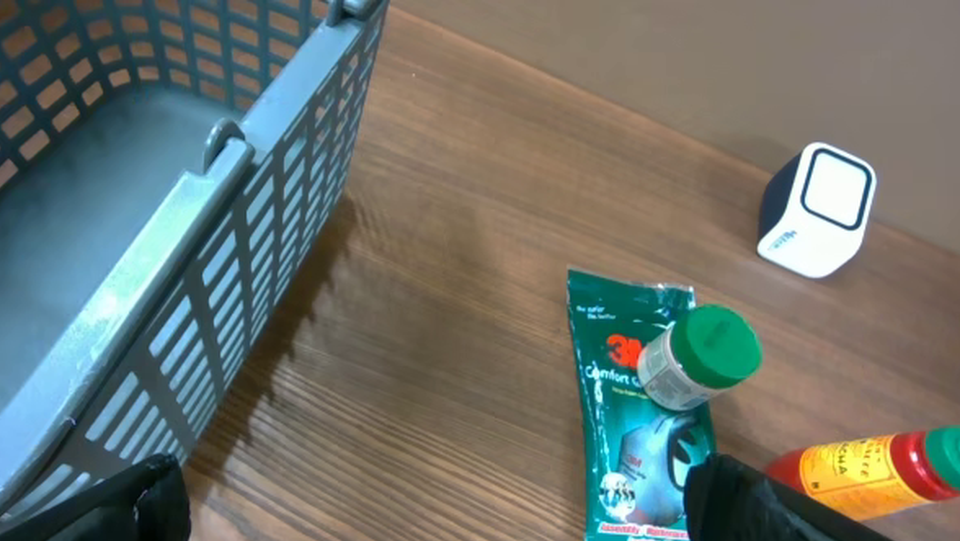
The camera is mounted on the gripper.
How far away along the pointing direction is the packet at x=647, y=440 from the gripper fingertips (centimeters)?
Approx. 27.9 centimeters.
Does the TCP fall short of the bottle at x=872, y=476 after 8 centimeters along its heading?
Yep.
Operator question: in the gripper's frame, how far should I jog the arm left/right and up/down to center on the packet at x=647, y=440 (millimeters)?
You'd move 172 millimeters to the right and 236 millimeters down.
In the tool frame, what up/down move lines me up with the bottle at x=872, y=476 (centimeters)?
You'd move 19.9 centimeters down.
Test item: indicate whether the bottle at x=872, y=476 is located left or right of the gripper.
It's right for the bottle at x=872, y=476.
